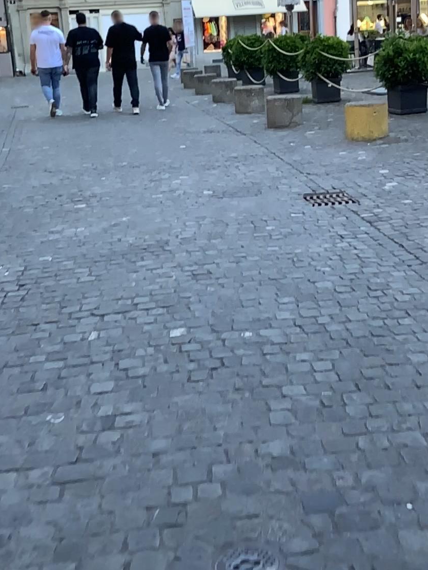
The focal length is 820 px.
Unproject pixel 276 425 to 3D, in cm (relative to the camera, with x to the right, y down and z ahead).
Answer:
(20, 46, 272)

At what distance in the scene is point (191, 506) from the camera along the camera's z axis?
7.54 ft

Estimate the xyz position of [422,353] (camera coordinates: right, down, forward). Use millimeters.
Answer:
(823, 268, 3243)

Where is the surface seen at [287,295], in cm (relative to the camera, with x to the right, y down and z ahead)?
(37, 5, 407)

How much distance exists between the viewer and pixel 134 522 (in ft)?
7.40

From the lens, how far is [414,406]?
278cm

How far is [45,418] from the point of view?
293 centimetres

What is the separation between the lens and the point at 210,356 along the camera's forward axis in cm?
336

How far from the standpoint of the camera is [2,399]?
313 centimetres

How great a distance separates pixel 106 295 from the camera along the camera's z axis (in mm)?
4292

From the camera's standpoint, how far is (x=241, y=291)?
13.7ft

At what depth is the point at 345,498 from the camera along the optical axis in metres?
2.26
